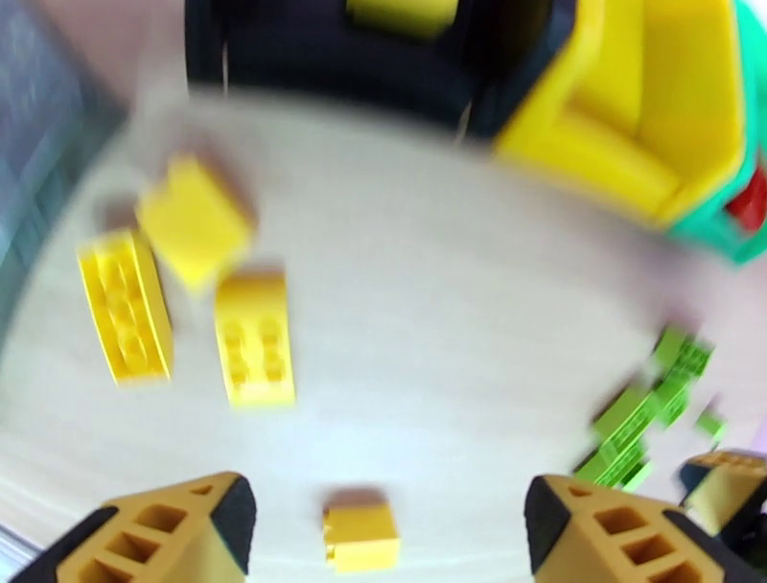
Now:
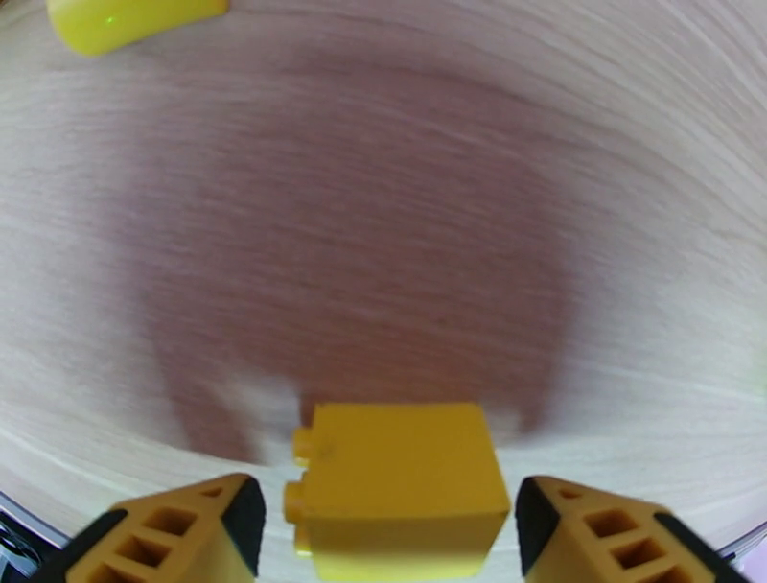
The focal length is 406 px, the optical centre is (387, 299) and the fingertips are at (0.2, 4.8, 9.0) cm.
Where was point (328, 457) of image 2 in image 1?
[339, 526]
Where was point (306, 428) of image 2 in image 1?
[325, 516]
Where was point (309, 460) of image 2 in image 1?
[331, 526]
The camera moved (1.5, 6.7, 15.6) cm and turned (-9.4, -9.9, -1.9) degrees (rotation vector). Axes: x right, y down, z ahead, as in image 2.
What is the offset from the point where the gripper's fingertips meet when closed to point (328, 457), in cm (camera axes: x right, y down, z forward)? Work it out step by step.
In image 1: (339, 526)
Lens distortion: too large to triangulate
Depth ≈ 7.5 cm
Right of the camera ≈ -1.2 cm
Down from the camera ≈ 3.1 cm
From the fingertips = (right, down, depth) − fingertips = (-1.2, 3.1, 7.5) − (0.2, 4.8, 9.0) = (-1.4, -1.7, -1.5) cm
Between the fingers? no
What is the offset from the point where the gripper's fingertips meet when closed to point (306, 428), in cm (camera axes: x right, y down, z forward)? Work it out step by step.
In image 1: (325, 516)
Lens distortion: too large to triangulate
Depth ≈ 8.6 cm
Right of the camera ≈ -1.8 cm
Down from the camera ≈ 2.9 cm
From the fingertips = (right, down, depth) − fingertips = (-1.8, 2.9, 8.6) − (0.2, 4.8, 9.0) = (-2.0, -1.9, -0.4) cm
Between the fingers? no
